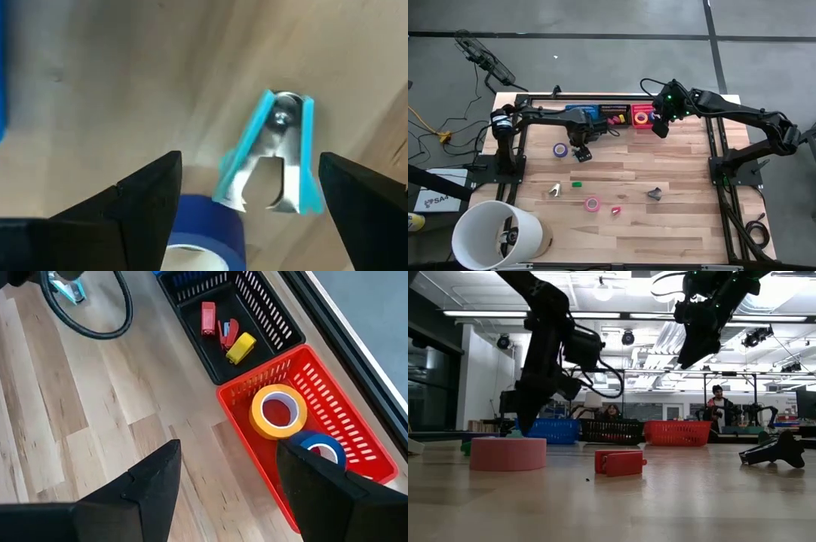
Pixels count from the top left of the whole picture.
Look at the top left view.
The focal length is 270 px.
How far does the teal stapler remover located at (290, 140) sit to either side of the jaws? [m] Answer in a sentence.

In the left-right direction, the teal stapler remover located at (290, 140) is displaced from the claw by 0.02 m right.

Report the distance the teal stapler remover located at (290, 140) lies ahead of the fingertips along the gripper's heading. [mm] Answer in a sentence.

The remaining forward travel before the fingers are even with the teal stapler remover located at (290, 140) is 14 mm.

